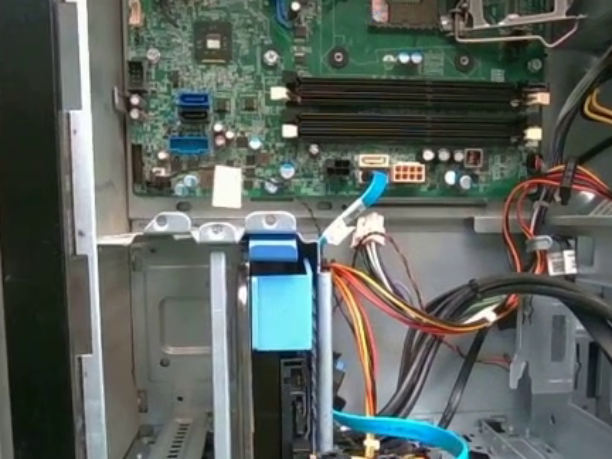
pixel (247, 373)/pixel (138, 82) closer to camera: pixel (247, 373)
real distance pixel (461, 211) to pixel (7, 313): 26 cm
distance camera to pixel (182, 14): 33 cm
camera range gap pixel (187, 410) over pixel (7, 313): 17 cm
